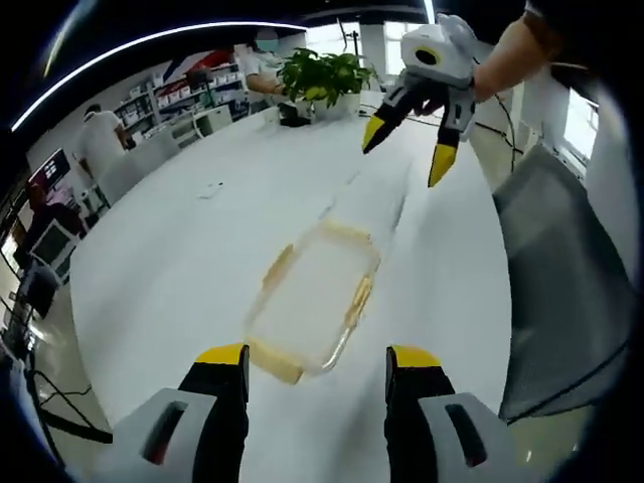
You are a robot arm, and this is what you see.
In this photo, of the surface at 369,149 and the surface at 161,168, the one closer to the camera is the surface at 369,149.
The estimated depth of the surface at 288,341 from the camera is twenty centimetres.
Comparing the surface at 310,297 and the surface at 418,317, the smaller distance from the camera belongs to the surface at 418,317.
